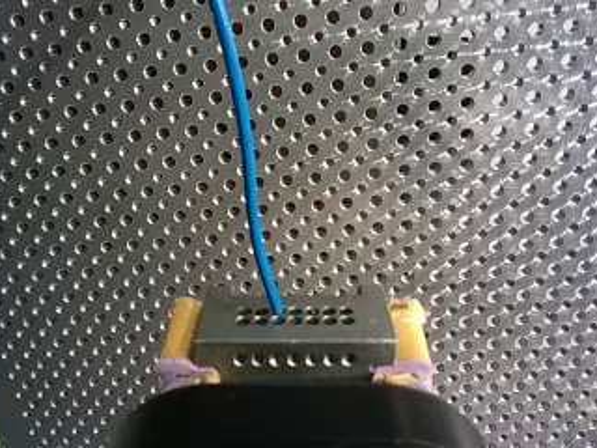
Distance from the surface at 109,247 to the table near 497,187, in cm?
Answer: 28.1cm
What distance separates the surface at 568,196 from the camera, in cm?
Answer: 37.7cm
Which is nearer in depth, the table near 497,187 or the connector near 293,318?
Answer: the connector
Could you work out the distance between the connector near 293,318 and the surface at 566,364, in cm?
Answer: 37.6cm
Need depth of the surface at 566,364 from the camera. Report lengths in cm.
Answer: 42.4cm
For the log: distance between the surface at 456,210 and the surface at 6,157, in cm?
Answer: 31.5cm
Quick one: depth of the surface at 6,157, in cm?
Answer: 39.5cm
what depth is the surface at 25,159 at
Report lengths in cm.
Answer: 39.4cm
